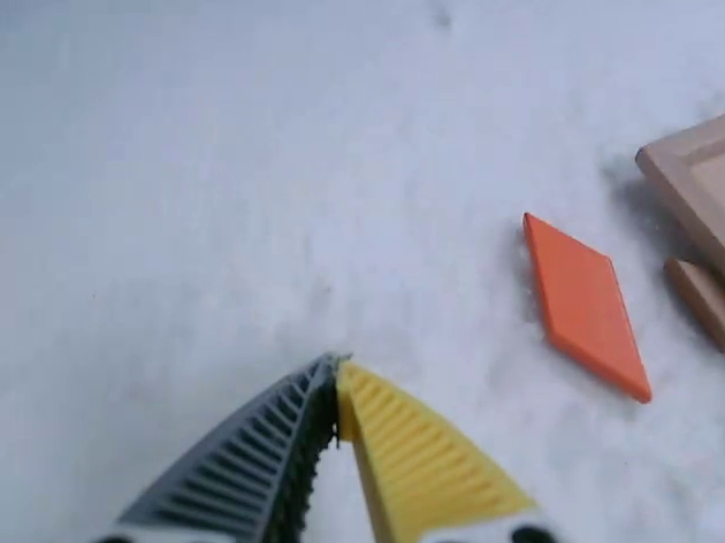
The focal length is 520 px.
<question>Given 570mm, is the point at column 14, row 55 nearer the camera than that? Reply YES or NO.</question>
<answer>YES</answer>
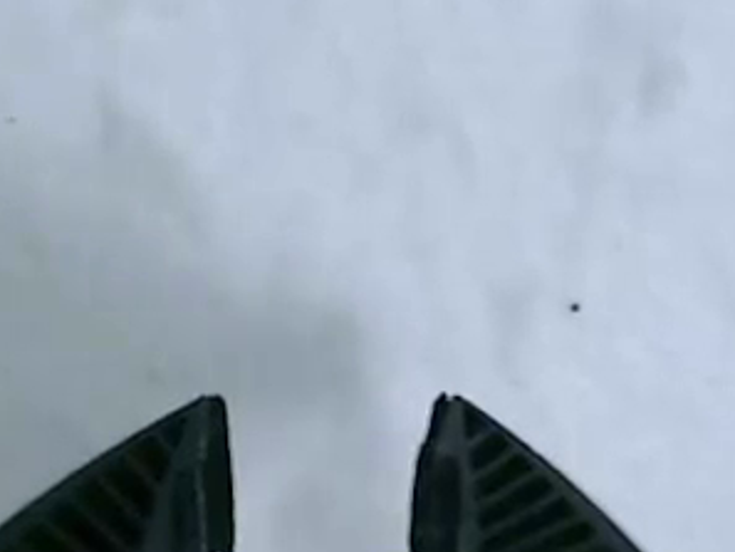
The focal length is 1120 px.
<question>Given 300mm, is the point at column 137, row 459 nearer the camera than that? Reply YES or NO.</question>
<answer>YES</answer>
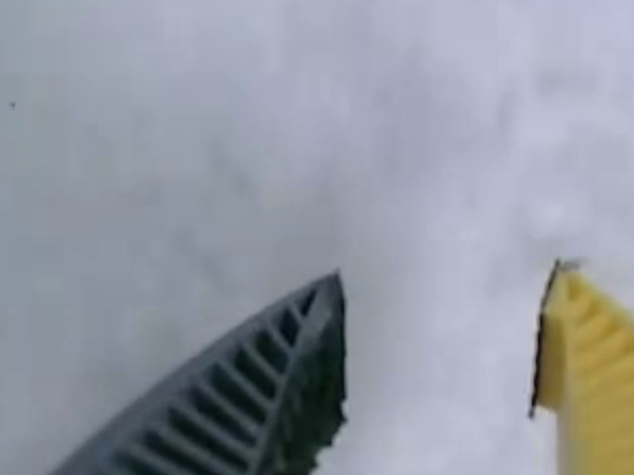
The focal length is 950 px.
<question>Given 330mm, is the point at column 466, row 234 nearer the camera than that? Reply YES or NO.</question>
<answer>YES</answer>
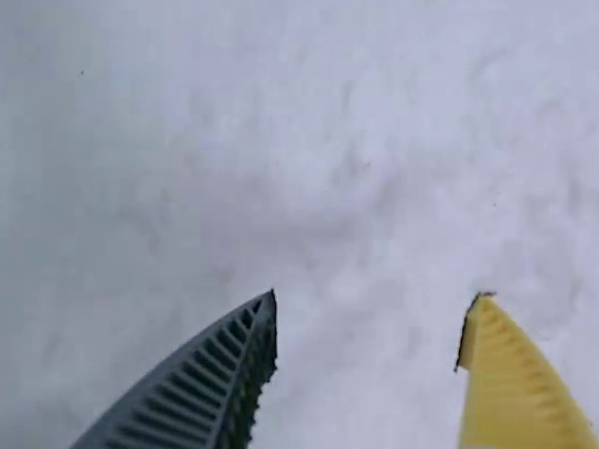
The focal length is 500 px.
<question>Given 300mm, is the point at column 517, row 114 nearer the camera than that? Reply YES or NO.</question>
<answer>YES</answer>
